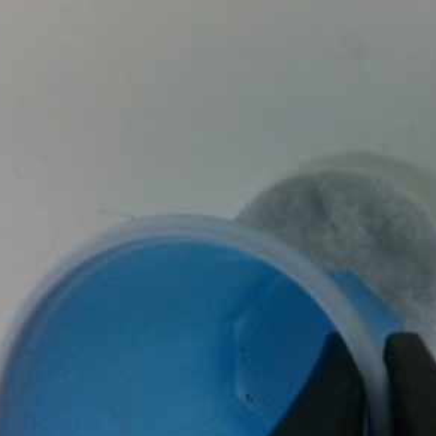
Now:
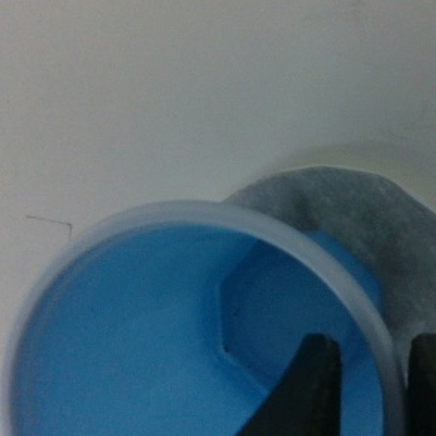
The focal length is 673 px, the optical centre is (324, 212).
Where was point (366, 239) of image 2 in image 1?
[367, 225]
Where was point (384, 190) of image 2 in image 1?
[380, 187]
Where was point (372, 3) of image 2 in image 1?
[371, 47]
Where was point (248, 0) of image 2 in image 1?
[276, 44]
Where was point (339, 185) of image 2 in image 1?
[346, 184]
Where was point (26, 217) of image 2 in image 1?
[97, 212]
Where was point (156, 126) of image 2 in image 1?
[203, 140]
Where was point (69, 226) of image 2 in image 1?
[132, 219]
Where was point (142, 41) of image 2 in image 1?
[193, 75]
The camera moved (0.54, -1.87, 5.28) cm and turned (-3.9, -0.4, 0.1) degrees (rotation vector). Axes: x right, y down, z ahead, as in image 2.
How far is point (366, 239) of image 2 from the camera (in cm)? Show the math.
In image 1: (367, 225)
Lens distortion: small
Corrected for the turn = (367, 225) rotated by (3.9, 0.4, -0.1) degrees = (372, 179)
Shift in y = 179 - 239 = -60 px
Pixels from centre = 179 - 212 = -33 px
Depth = (focal length * move down - pixels from centre * move ahead) / shift = (673 * (-1.87) - (-33) * 5.28) / (-60) = (-1258.51 - (-174.24)) / (-60) = -1084.27 / (-60) = 18.1 cm
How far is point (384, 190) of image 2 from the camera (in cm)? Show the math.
In image 1: (380, 187)
Lens distortion: small
Corrected for the turn = (380, 187) rotated by (3.9, 0.4, -0.1) degrees = (385, 141)
Shift in y = 141 - 190 = -49 px
Pixels from centre = 141 - 212 = -71 px
Depth = (focal length * move down - pixels from centre * move ahead) / shift = (673 * (-1.87) - (-71) * 5.28) / (-49) = (-1258.51 - (-374.88)) / (-49) = -883.63 / (-49) = 18.0 cm
